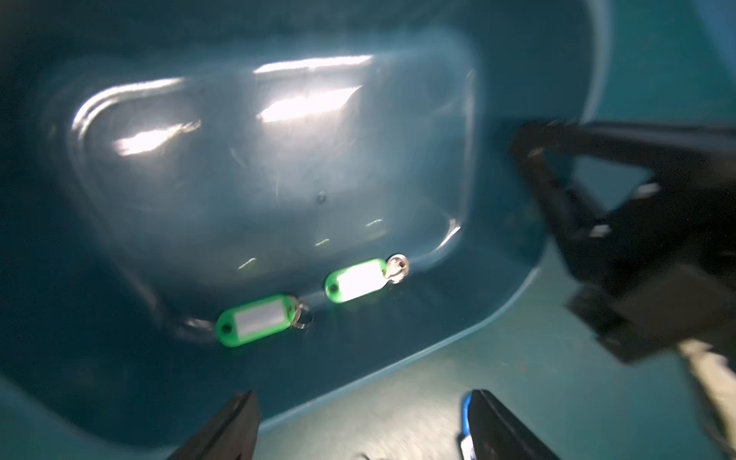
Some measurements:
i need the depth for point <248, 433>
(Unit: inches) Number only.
3.2
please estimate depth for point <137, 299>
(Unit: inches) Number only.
5.4
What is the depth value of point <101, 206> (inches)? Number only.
5.0
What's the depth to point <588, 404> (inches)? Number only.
8.4
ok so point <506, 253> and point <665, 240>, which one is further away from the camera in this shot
point <506, 253>
